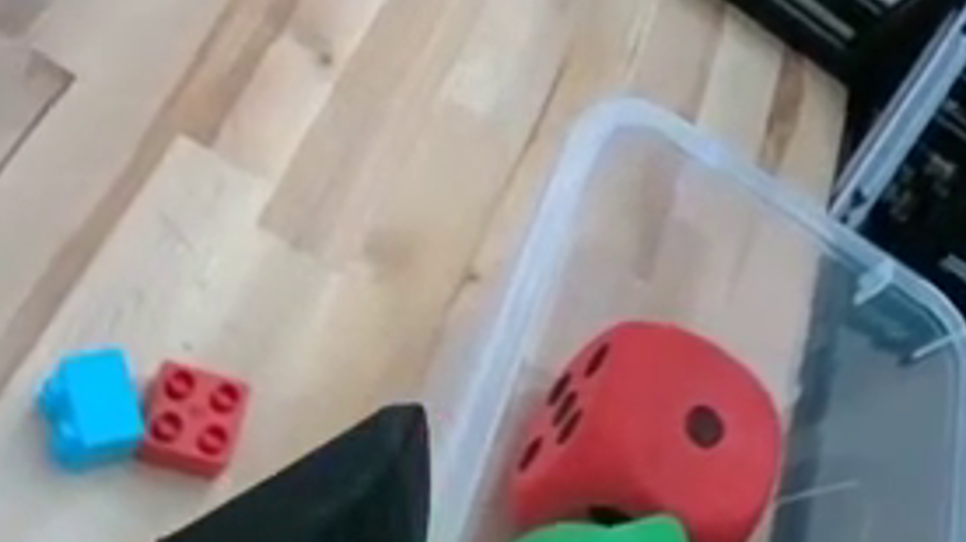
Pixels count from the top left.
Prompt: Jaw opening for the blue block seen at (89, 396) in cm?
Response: About 3 centimetres

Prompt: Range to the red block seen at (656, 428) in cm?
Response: About 43 centimetres

